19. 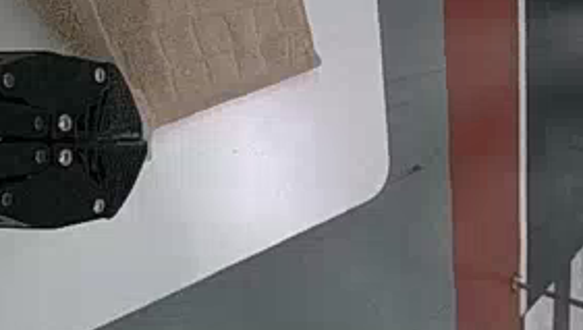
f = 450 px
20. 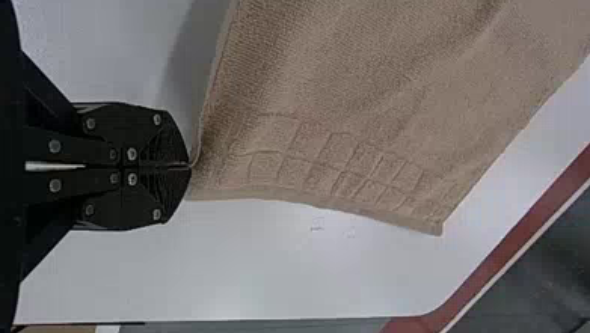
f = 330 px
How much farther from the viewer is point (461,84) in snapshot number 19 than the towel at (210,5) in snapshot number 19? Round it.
It's 1.9m farther away.
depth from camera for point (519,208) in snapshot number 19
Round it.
Looks like 2.9m.
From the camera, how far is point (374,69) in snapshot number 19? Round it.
About 0.5m.
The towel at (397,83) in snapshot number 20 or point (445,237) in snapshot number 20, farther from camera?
Point (445,237) in snapshot number 20, it's more distant.
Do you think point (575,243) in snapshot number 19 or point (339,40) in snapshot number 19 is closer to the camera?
Closer: point (339,40) in snapshot number 19
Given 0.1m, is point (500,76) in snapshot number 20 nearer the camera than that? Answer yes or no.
no
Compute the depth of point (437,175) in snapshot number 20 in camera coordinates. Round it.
Around 0.3m.
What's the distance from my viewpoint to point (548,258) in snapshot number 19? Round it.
Point (548,258) in snapshot number 19 sits about 3.4m away.
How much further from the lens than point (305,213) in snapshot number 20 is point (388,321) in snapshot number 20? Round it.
That's about 2.1m.
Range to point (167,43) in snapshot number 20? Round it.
The depth is 0.2m.
